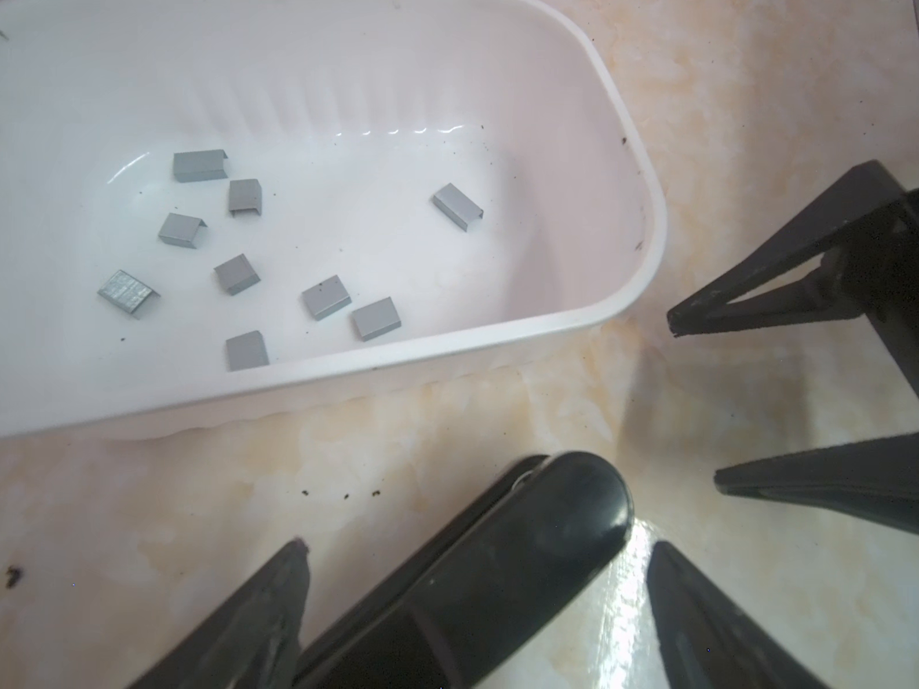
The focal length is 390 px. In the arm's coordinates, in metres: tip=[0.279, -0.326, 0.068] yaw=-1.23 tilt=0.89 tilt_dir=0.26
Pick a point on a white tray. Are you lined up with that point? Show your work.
White tray: at (360, 101)
Going straight down, the gripper lands at: (467, 562)
Offset right in the image ≈ -0.055 m
Offset up in the image ≈ 0.206 m
Image right, in the arm's axes = (cos(yaw), sin(yaw)) = (cos(-1.23), sin(-1.23)) = (0.334, -0.942)
Image up, in the arm's axes = (-sin(yaw), cos(yaw)) = (0.942, 0.334)
Move = offset right × image right + offset up × image up = -0.055 × (0.334, -0.942) + 0.206 × (0.942, 0.334) = (0.176, 0.121) m
Goal = tip + move = (0.279, -0.326) + (0.176, 0.121) = (0.455, -0.205) m
Length of the move = √(0.176² + 0.121²) = 0.214 m
Lined up (within 0.02 m)? 0.214 ≥ 0.02, so no
